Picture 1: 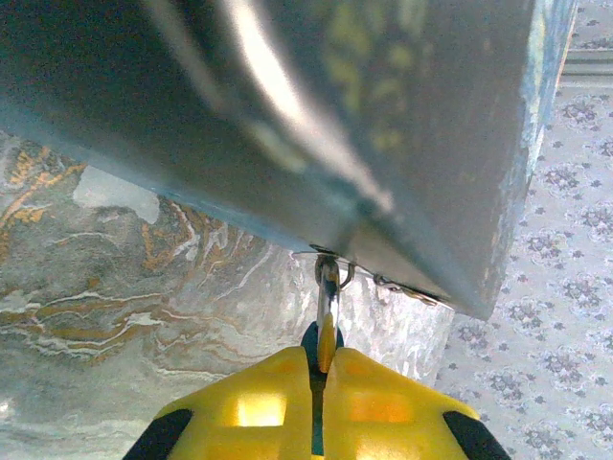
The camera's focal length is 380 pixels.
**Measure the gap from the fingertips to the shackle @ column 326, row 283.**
Approximately 2.3 centimeters

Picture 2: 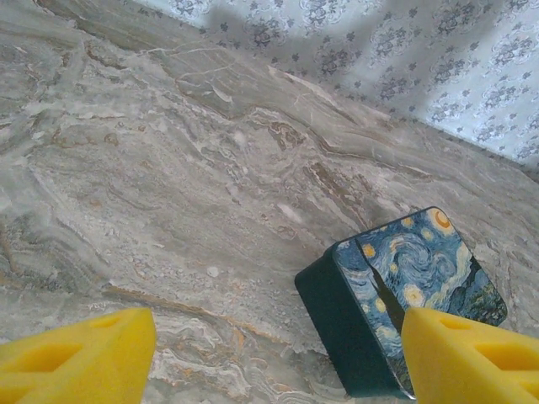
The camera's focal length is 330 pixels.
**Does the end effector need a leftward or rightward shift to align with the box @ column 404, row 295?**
Right

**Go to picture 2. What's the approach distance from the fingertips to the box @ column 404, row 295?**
Approximately 15.3 centimeters

